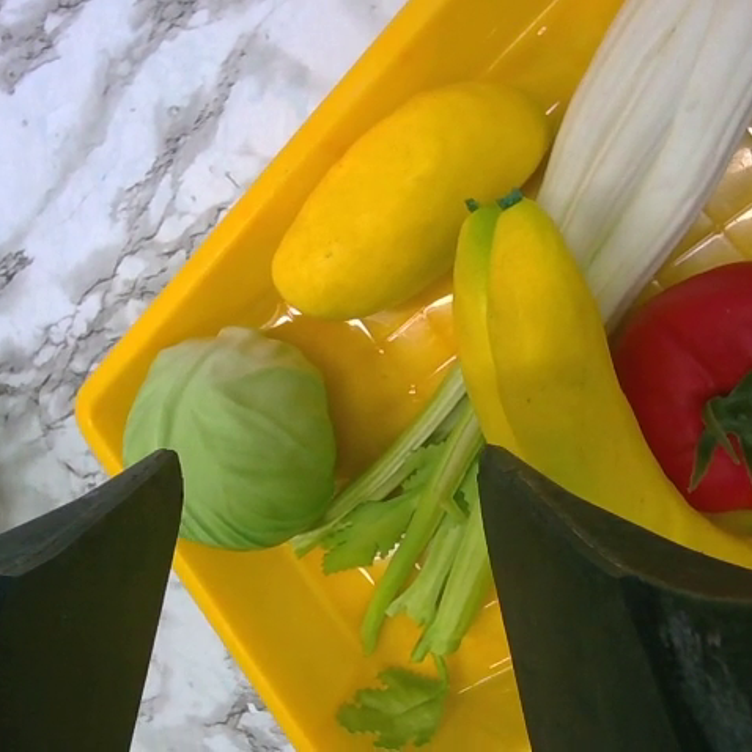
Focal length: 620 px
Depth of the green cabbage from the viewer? 241 millimeters
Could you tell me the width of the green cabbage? 90 millimeters
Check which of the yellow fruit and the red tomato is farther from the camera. The yellow fruit
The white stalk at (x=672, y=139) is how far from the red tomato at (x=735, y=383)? 79 millimeters
